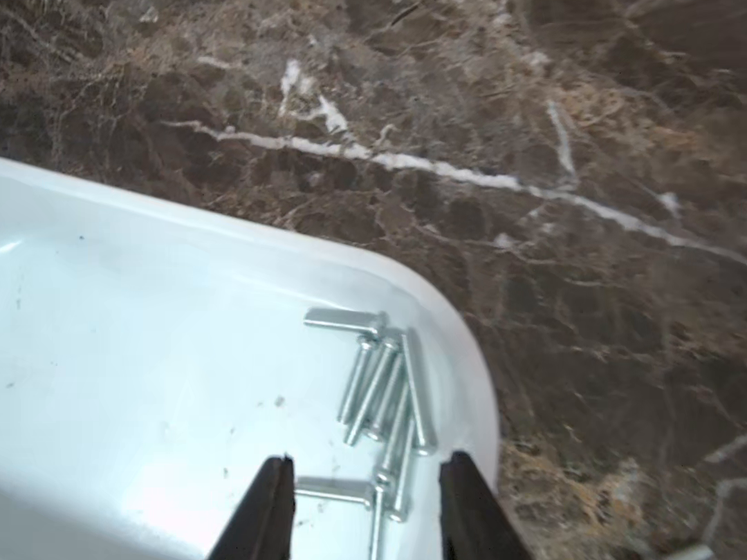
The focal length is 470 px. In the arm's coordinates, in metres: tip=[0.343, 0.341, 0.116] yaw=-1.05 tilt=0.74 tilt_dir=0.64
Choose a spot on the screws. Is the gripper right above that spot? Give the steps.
Screws: pixel (383, 398)
Where the gripper would land: (387, 420)
Gap right in the picture ≈ -0.001 m
Gap up in the picture ≈ 0.008 m
Picture right, in the arm's axes = (cos(yaw), sin(yaw)) = (cos(-1.05), sin(-1.05)) = (0.498, -0.867)
Picture up, in the arm's axes = (-sin(yaw), cos(yaw)) = (0.867, 0.498)
Move = gap right × picture right + gap up × picture up = -0.001 × (0.498, -0.867) + 0.008 × (0.867, 0.498) = (0.006, 0.005) m
Goal = tip + move = (0.343, 0.341) + (0.006, 0.005) = (0.349, 0.346) m
Length of the move = √(0.006² + 0.005²) = 0.008 m
Lined up (within 0.02 m)? 0.008 < 0.02, so yes
